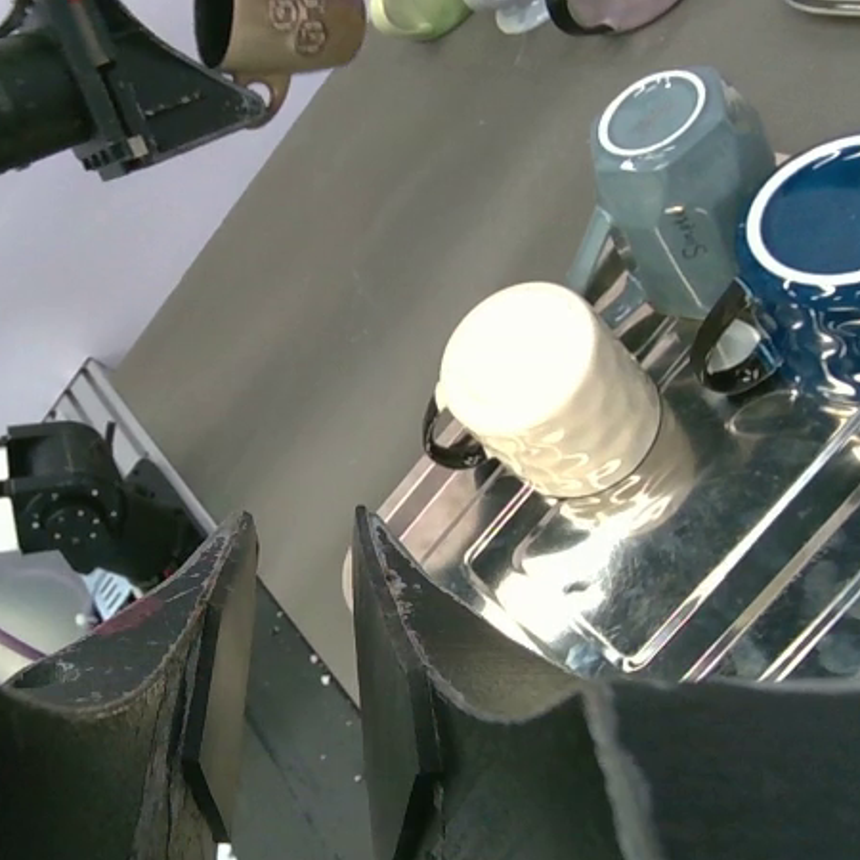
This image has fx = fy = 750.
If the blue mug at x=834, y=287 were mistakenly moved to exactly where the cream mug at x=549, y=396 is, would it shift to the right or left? left
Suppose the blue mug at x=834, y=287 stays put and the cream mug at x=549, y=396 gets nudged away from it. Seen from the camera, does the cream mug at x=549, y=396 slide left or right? left
